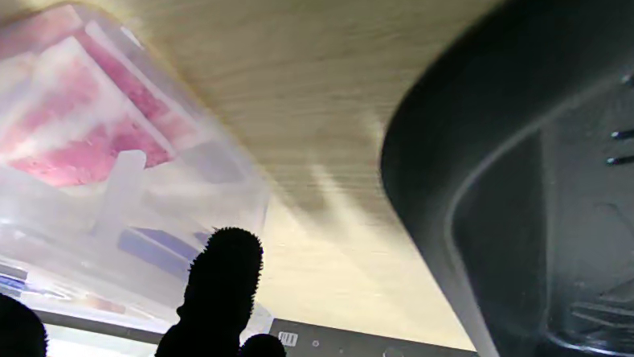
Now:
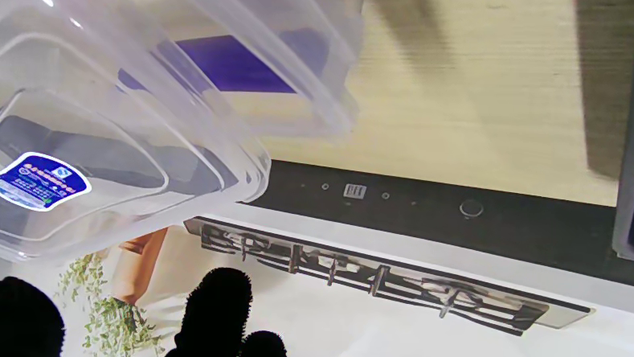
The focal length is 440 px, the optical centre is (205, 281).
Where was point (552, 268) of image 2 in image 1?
out of view
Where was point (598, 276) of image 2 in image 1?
out of view
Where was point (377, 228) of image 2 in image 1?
out of view
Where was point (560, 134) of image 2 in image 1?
[447, 306]
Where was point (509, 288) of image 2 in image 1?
out of view
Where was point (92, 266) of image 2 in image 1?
out of view
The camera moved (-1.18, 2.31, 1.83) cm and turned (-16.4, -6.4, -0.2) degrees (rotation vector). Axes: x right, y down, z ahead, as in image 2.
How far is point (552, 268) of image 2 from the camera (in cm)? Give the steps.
In image 1: out of view, so can't triangulate
Estimated depth ~ 43.1 cm
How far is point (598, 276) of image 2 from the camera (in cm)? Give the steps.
In image 1: out of view, so can't triangulate
Estimated depth ~ 41.2 cm
